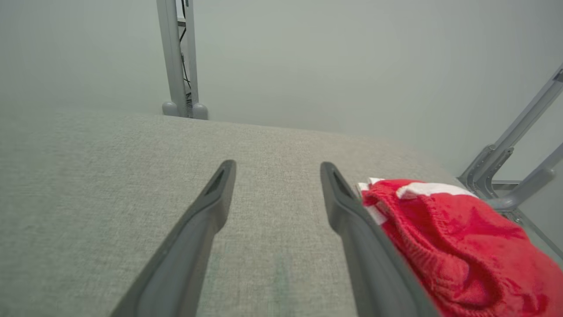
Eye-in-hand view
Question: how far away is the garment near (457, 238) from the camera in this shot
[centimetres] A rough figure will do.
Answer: 16 cm

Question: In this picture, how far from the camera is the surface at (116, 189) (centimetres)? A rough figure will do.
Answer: 18 cm

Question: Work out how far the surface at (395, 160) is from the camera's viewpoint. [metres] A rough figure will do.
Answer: 0.30 m

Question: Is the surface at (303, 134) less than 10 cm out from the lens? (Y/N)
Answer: N

